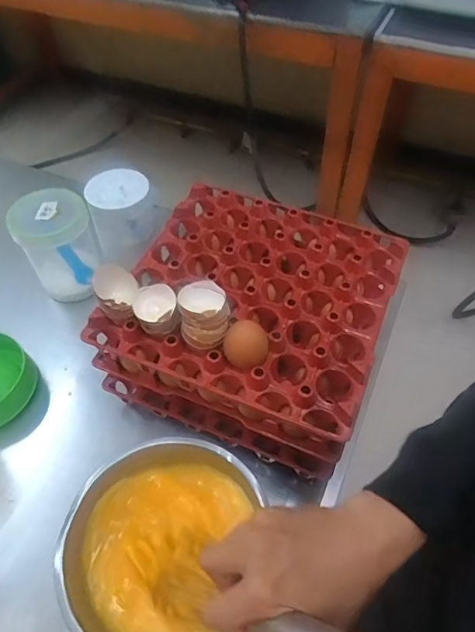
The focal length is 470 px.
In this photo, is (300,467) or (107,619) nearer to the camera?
(107,619)

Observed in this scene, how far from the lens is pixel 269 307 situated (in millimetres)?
519

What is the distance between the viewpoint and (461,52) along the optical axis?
1.392 metres

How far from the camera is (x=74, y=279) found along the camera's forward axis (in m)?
0.693

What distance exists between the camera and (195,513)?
1.617ft

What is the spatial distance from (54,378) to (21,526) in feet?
0.614

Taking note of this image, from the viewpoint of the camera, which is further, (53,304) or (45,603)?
(53,304)

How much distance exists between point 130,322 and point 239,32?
125.5cm

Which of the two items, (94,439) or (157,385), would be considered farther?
(94,439)

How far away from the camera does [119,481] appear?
0.506m

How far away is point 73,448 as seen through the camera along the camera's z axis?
22.17 inches

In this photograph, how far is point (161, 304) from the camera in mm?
468

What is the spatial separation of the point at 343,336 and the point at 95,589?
0.353 meters

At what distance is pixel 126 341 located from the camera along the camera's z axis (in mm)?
489

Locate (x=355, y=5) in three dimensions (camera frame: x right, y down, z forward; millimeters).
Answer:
(371, -983, 1497)

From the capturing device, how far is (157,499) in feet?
1.647

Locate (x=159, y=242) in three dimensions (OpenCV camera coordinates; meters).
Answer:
(-0.095, -0.089, 0.569)

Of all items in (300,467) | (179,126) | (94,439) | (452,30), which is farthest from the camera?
(179,126)

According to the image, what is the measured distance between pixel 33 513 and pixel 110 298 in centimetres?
26.2

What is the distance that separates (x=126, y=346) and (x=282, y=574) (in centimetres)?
28.3

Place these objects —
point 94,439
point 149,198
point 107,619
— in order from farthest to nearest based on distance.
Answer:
point 149,198 > point 94,439 > point 107,619

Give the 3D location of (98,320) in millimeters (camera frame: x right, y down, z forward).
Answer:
(-147, 5, 493)

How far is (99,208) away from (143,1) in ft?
3.912
